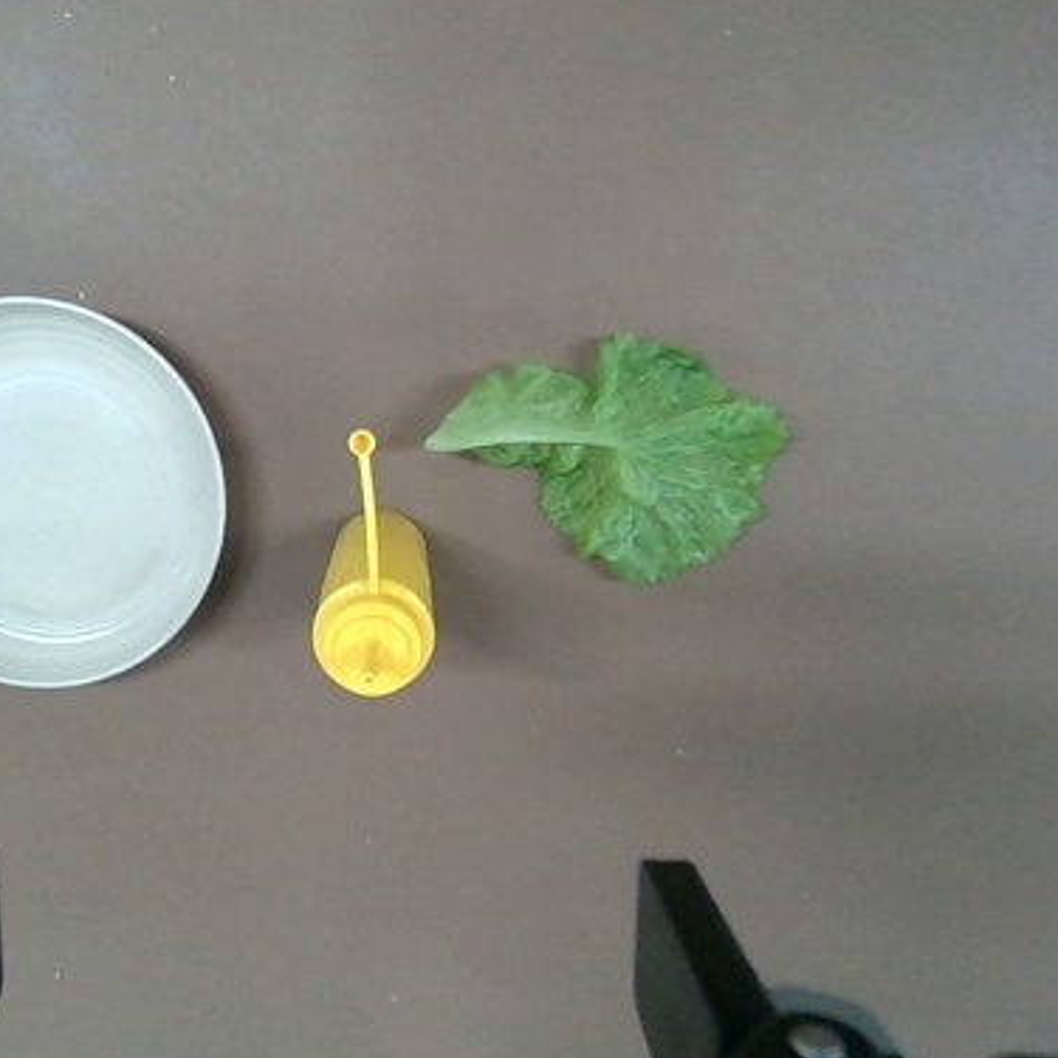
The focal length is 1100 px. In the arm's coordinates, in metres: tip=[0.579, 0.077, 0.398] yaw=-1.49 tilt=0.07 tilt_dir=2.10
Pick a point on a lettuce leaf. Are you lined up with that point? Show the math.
Lettuce leaf: pixel (647, 452)
Spot straight below the gripper: (417, 490)
Gap right in the image ~ 0.112 m
Gap up in the image ~ 0.021 m
Image right, in the arm's axes = (cos(yaw), sin(yaw)) = (cos(-1.49), sin(-1.49)) = (0.081, -0.997)
Image up, in the arm's axes = (-sin(yaw), cos(yaw)) = (0.997, 0.081)
Move = gap right * image right + gap up * image up = 0.112 * (0.081, -0.997) + 0.021 * (0.997, 0.081) = (0.030, -0.110) m
New position = tip + move = (0.579, 0.077) + (0.030, -0.110) = (0.609, -0.033) m
Distance to move = sqrt(0.030**2 + (-0.110)**2) = 0.114 m
Lined up (within 0.02 m)? 0.114 >= 0.02, so no
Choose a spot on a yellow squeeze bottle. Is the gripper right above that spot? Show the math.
Yellow squeeze bottle: pixel (376, 616)
Spot straight below the gripper: (417, 490)
Gap right in the image ~ -0.010 m
Gap up in the image ~ -0.026 m
Image right, in the arm's axes = (cos(yaw), sin(yaw)) = (cos(-1.49), sin(-1.49)) = (0.081, -0.997)
Image up, in the arm's axes = (-sin(yaw), cos(yaw)) = (0.997, 0.081)
Move = gap right * image right + gap up * image up = -0.010 * (0.081, -0.997) + (-0.026) * (0.997, 0.081) = (-0.027, 0.008) m
New position = tip + move = (0.579, 0.077) + (-0.027, 0.008) = (0.552, 0.085) m
Distance to move = sqrt((-0.027)**2 + 0.008**2) = 0.028 m
Lined up (within 0.02 m)? 0.028 >= 0.02, so no
